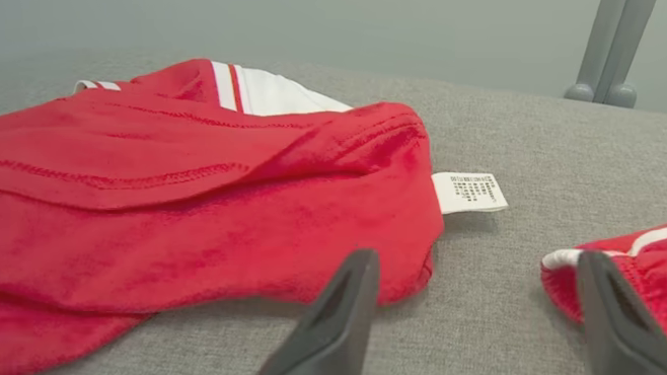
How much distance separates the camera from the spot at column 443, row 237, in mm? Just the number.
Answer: 224
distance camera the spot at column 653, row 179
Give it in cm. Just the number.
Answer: 25.5
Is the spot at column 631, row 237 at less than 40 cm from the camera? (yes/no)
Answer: Yes.
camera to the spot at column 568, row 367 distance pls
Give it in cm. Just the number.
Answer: 16.8
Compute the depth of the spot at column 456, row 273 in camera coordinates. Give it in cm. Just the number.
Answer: 20.7
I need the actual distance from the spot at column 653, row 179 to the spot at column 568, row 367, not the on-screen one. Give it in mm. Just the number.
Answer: 149
